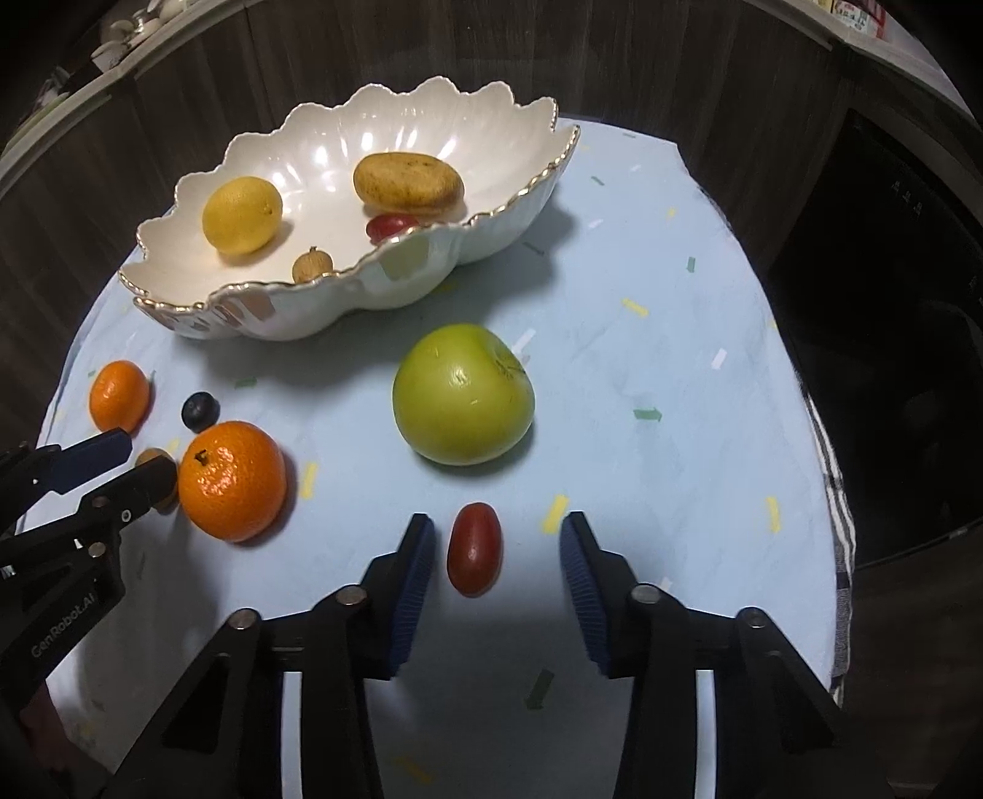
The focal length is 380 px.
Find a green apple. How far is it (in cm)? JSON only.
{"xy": [462, 392], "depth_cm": 11.1}
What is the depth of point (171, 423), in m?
0.149
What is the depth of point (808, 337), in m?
0.493
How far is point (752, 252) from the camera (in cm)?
58.9
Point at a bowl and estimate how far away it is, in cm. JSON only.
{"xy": [510, 153], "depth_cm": 20.2}
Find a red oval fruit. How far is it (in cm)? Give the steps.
Pixel: (476, 536)
Edge pixels: (449, 545), (502, 554)
Size in the image = √((502 − 449)² + (554 − 545)²) = 54 px
True size ≈ 1.7 cm
Distance from the camera = focal length × true size ÷ size in the image = 380 × 1.7 ÷ 54 = 12.0 cm
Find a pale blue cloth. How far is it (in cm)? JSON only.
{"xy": [674, 492], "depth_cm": 13.4}
